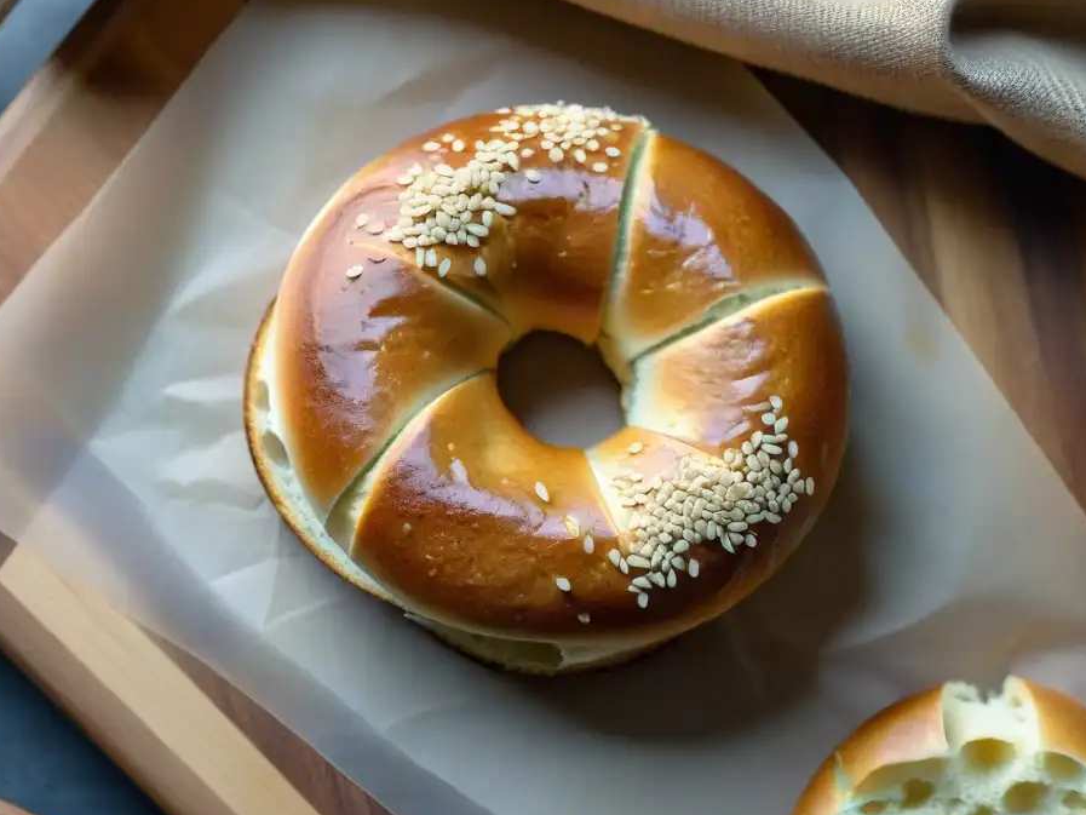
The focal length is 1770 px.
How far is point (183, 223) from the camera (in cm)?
34.5
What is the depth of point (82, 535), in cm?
33.4
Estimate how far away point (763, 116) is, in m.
0.354
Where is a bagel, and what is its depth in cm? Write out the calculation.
Location: (443, 420)
Edge pixels: (250, 371), (845, 401)
Size in the image = sqrt((845 - 250)^2 + (401 - 371)^2) = 596 px
Real size ≈ 10.7 cm
Distance from the camera = focal length * real size / size in the image = 1770 * 10.7 / 596 = 31.8 cm
